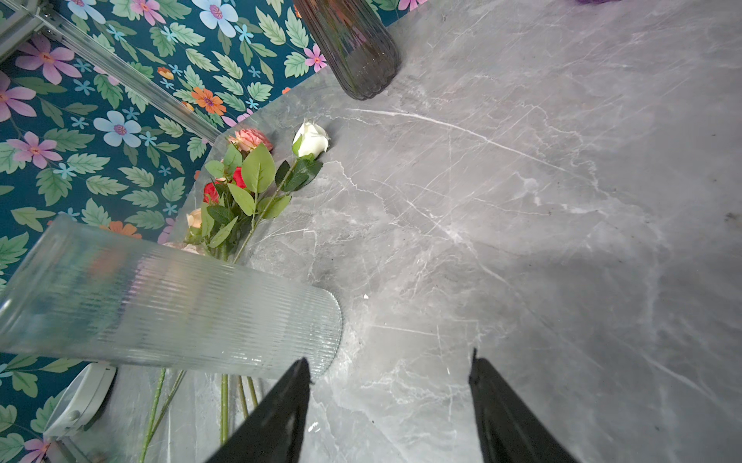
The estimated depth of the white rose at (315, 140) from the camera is 15.3 inches.
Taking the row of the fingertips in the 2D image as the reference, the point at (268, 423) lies below it.
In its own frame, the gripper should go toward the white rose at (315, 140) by 4.1 inches left and 0.7 inches up.
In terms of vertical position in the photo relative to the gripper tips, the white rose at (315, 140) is further up.
